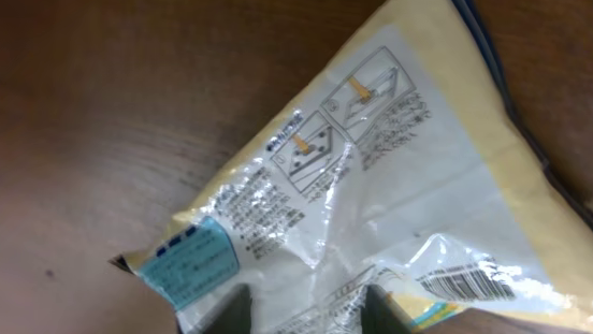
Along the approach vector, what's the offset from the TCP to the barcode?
0.9 in
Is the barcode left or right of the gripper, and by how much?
right 2.5 in
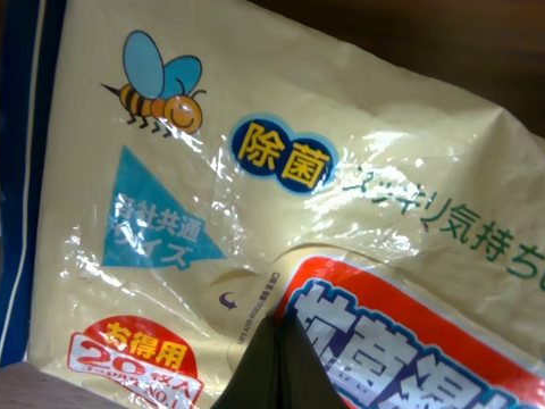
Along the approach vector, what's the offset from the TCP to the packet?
0.6 in
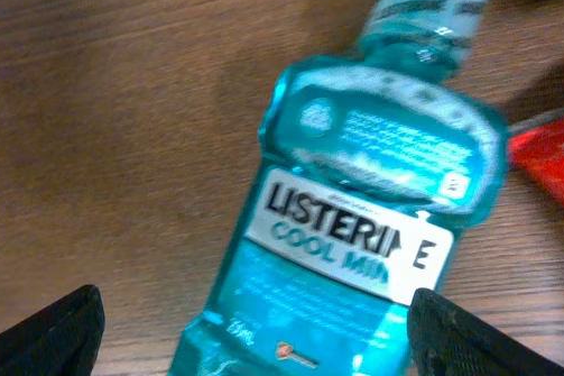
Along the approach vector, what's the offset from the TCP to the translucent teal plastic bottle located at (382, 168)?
0.9 in
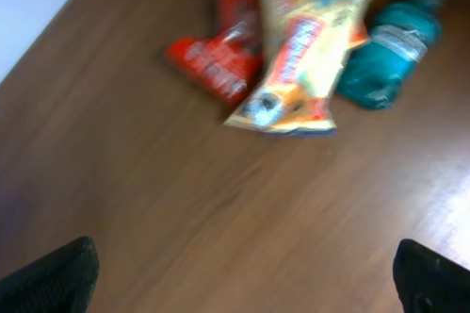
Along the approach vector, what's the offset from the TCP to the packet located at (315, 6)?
13.3 in
